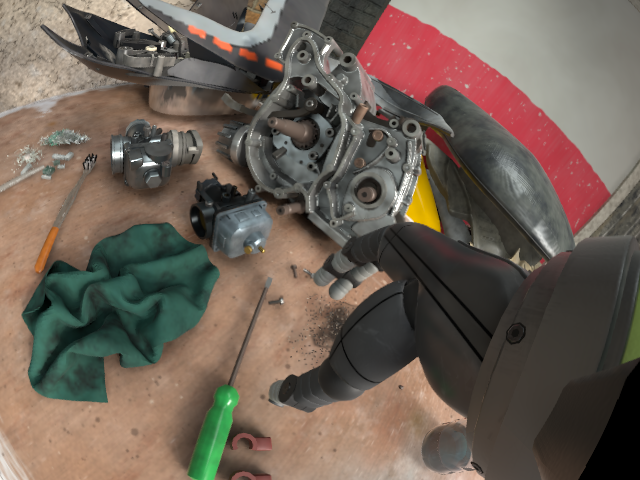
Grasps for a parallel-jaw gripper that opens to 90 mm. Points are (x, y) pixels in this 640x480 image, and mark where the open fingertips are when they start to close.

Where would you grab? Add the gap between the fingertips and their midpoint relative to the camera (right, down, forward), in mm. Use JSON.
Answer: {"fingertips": [[79, 164], [101, 167]], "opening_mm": 35, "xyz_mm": [-290, -94, 245]}

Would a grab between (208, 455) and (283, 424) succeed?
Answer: Yes

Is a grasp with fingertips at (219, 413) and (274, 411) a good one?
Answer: No

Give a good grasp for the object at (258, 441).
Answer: [[220, 441], [276, 441]]

